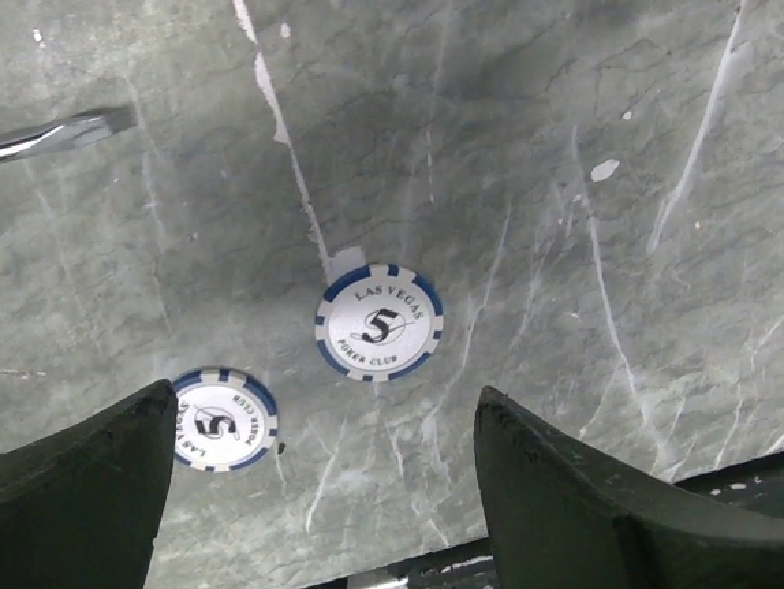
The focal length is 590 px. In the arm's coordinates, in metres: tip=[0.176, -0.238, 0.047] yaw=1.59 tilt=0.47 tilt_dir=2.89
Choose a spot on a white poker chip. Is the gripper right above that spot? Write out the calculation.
White poker chip: pixel (381, 308)
Where the gripper would land: (314, 332)
Gap right in the picture ≈ 0.021 m
Gap up in the picture ≈ 0.008 m
Picture right, in the arm's axes = (cos(yaw), sin(yaw)) = (cos(1.59), sin(1.59)) = (-0.019, 1.000)
Picture up, in the arm's axes = (-sin(yaw), cos(yaw)) = (-1.000, -0.019)
Move = gap right × picture right + gap up × picture up = 0.021 × (-0.019, 1.000) + 0.008 × (-1.000, -0.019) = (-0.008, 0.021) m
Target = tip + move = (0.176, -0.238) + (-0.008, 0.021) = (0.168, -0.217) m
Length of the move = √((-0.008)² + 0.021²) = 0.022 m
Lined up (within 0.02 m)? 0.022 ≥ 0.02, so no
